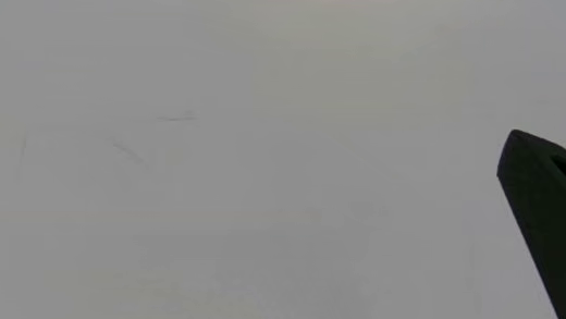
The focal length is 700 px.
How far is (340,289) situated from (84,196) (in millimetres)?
110

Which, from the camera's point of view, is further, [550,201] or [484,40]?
[484,40]

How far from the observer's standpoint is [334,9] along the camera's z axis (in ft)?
1.421

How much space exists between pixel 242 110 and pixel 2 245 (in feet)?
0.438

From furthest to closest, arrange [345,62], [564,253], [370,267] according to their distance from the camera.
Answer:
[345,62], [370,267], [564,253]

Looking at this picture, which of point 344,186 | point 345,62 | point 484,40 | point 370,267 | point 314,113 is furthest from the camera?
point 484,40

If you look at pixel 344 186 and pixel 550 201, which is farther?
pixel 344 186

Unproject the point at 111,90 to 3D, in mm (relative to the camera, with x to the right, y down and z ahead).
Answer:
(-86, -34, 343)

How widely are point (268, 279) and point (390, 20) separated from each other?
22.2 centimetres

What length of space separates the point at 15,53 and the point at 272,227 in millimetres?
179

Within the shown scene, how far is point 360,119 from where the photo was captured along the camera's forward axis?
0.347 meters

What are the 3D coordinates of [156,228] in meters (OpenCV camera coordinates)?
(-0.051, 0.027, 0.274)

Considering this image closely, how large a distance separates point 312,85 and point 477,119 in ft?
0.267

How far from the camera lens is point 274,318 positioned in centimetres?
24.7

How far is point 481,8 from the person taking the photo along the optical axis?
1.486 feet

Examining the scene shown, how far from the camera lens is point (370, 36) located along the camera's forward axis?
16.15 inches

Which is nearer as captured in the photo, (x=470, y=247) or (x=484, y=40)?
(x=470, y=247)

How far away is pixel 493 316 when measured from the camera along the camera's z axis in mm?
260

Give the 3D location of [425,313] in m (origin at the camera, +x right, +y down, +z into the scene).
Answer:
(0.050, 0.055, 0.258)

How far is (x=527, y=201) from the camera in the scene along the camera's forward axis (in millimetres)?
118

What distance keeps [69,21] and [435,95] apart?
0.205 m

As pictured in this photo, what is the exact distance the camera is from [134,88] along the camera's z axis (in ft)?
1.138

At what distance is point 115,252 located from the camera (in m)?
0.262
